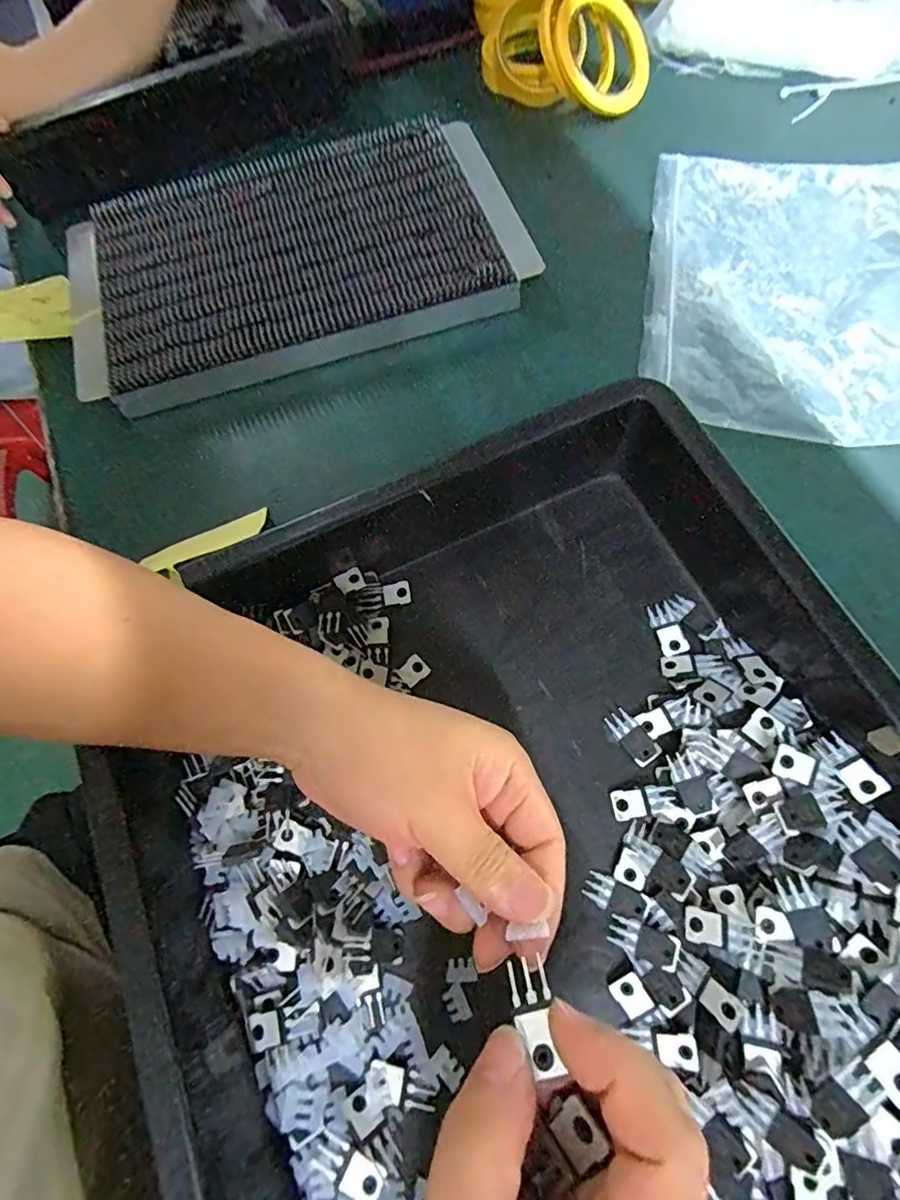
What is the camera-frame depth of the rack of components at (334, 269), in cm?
46.2
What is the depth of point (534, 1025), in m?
0.178
